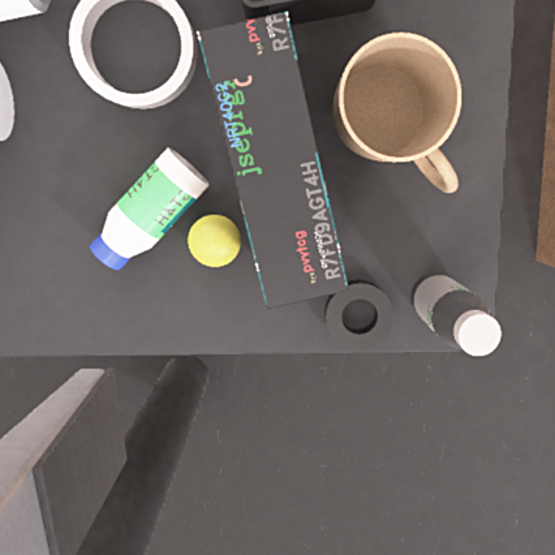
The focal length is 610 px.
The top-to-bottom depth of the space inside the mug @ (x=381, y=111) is 9.6 centimeters.
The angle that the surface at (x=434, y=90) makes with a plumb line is 2 degrees.
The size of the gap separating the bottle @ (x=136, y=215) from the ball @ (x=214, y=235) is 1.2 centimeters.
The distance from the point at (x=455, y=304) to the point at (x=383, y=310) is 9.6 centimeters.
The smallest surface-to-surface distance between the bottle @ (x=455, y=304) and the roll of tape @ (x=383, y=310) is 2.0 centimeters.
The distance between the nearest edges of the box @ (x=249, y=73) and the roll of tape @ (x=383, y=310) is 2.2 centimeters.
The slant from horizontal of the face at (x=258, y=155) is 0 degrees.
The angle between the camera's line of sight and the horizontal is 80 degrees.
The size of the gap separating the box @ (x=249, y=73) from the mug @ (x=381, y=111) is 2.3 centimeters.
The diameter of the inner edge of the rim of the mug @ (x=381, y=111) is 8.0 centimeters.
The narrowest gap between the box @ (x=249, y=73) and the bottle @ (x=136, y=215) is 3.1 centimeters.
